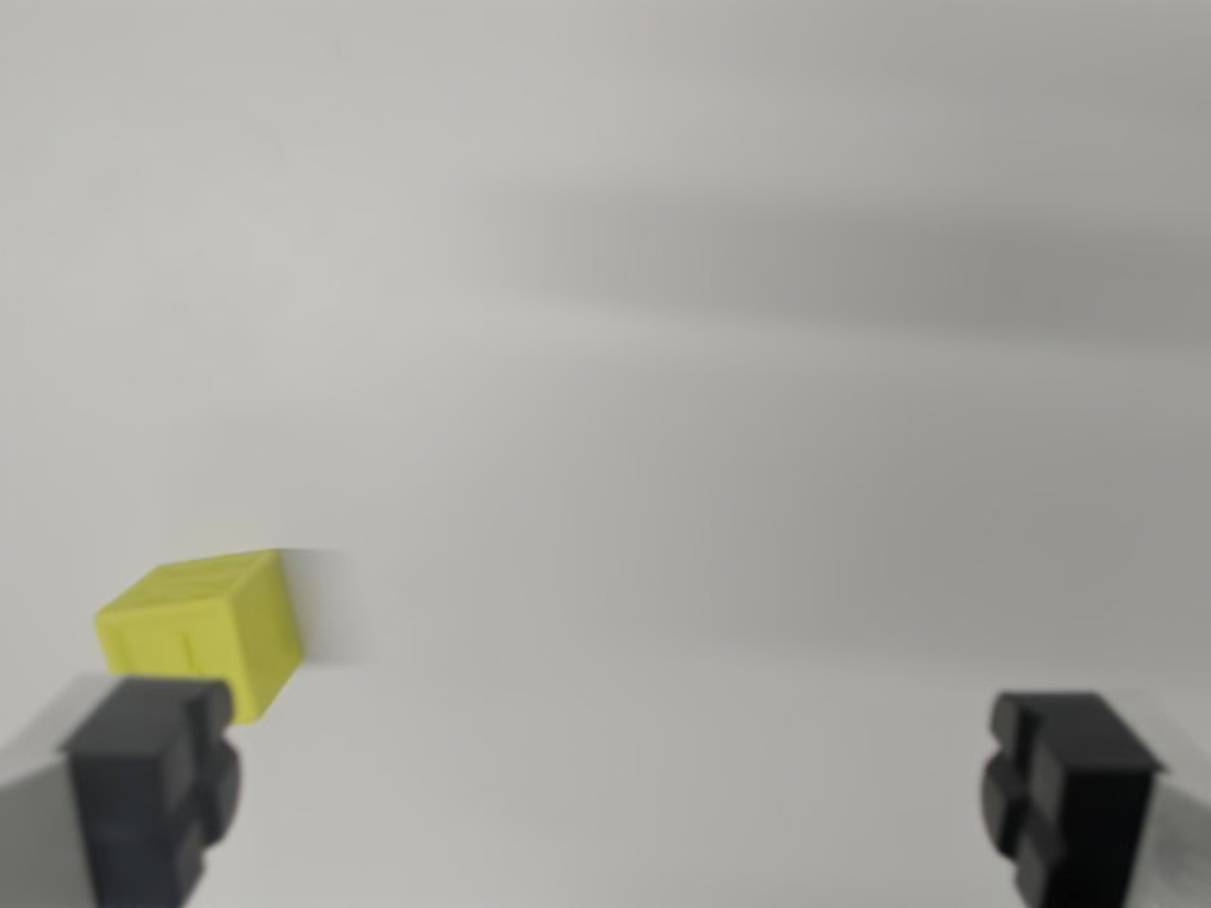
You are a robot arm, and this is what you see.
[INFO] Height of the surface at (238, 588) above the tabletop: 4.1 cm
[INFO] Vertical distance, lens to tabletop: 39.2 cm
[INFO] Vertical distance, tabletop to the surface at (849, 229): 0.0 cm
